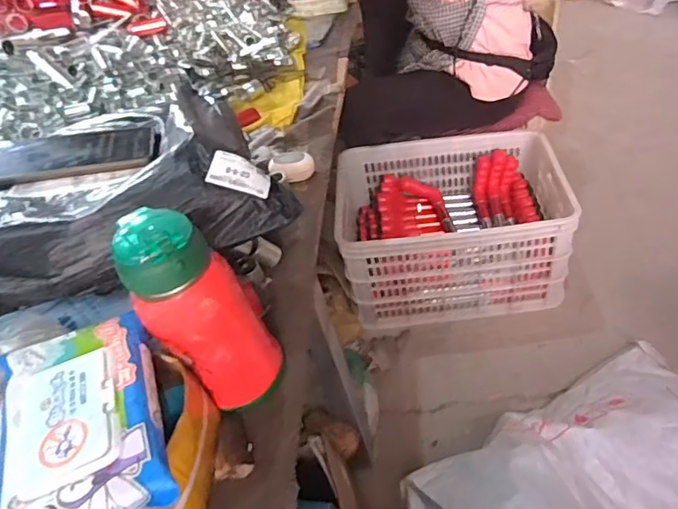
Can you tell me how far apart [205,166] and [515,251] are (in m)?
0.793

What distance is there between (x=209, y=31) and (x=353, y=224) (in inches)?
21.68

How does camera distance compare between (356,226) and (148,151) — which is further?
(356,226)

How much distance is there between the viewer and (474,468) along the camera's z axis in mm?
832

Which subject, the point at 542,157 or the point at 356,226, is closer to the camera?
the point at 542,157

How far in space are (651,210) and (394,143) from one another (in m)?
0.764

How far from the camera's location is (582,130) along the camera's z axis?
1744 millimetres

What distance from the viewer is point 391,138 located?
4.483ft

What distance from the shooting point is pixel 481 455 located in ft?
2.805

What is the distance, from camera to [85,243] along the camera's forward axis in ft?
1.660

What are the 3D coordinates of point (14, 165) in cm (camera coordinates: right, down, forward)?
(-32.3, -9.4, 59.8)

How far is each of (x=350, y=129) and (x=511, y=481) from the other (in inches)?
36.31

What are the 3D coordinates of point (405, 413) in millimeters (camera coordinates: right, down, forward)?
(146, 331, 1123)

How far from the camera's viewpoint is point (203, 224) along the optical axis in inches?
20.36

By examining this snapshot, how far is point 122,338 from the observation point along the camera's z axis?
45.5 cm

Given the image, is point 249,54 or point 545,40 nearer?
point 249,54

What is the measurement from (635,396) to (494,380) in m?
0.304

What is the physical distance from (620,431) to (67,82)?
1125mm

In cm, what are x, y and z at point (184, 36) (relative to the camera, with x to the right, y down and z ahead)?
(-29.6, -43.0, 107.7)

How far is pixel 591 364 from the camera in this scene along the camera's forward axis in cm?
118.0

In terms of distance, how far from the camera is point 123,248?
0.423 meters

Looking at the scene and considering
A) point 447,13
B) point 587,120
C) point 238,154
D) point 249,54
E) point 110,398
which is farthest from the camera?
point 587,120

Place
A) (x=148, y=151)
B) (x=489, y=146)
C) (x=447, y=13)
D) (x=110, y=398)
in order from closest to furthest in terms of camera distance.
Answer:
(x=110, y=398), (x=148, y=151), (x=447, y=13), (x=489, y=146)
